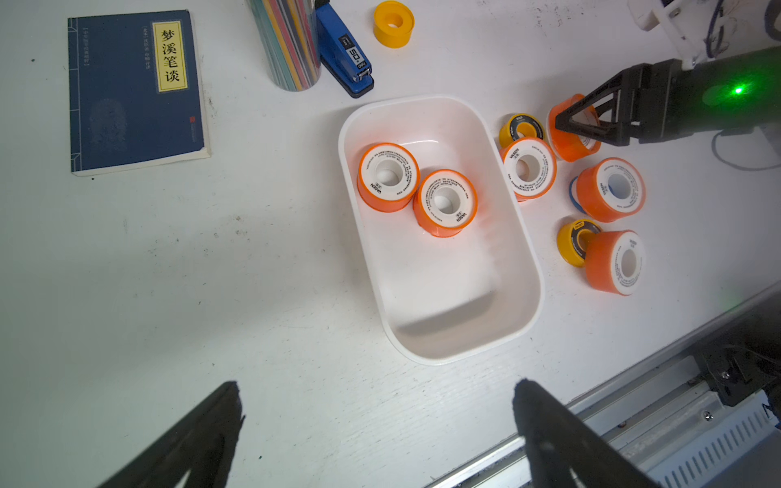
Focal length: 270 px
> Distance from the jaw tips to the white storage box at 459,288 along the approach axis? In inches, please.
7.7 inches
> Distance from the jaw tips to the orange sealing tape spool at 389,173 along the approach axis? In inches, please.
10.1 inches
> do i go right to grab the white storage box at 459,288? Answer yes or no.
yes
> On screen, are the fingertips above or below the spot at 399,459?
above
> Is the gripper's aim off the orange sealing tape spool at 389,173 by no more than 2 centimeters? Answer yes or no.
yes
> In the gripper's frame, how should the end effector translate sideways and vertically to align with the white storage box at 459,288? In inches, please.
3.3 inches right and 4.0 inches down
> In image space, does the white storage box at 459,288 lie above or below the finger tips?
above
